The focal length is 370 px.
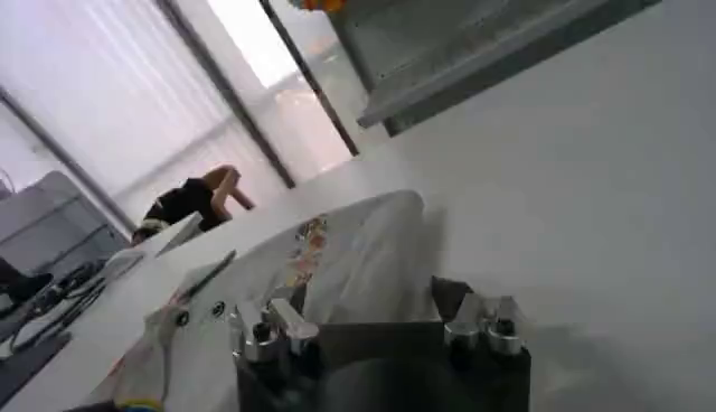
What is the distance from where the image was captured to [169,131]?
1989mm

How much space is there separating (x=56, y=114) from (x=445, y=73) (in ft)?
7.350

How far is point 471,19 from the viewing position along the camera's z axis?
48.07 inches

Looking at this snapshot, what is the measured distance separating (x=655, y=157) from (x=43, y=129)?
9.326 feet

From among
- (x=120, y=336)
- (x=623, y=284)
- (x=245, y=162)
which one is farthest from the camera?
(x=245, y=162)

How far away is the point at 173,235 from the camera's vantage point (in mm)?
862

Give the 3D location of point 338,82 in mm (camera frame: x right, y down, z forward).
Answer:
(-105, -573, 1626)

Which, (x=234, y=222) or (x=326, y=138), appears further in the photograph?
(x=326, y=138)

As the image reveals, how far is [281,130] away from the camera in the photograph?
6.023 ft

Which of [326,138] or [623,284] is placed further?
[326,138]

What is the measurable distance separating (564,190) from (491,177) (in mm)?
69

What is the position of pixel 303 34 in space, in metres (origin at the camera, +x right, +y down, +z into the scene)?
(-0.246, -0.749, 1.548)

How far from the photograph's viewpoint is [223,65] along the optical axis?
5.654ft

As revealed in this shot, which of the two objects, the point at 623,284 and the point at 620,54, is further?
the point at 620,54

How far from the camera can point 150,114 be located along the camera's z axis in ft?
6.416

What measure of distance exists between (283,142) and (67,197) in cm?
149.1

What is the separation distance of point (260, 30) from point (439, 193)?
156.6 cm

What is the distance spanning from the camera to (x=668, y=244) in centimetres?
16.9

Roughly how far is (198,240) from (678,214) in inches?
26.57

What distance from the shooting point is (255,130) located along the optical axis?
1.855 metres

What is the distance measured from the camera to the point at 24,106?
208.0 cm

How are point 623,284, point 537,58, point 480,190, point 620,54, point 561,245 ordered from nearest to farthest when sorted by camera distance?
point 623,284, point 561,245, point 480,190, point 620,54, point 537,58

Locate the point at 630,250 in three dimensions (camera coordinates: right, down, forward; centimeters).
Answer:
(13.0, 1.8, 17.8)
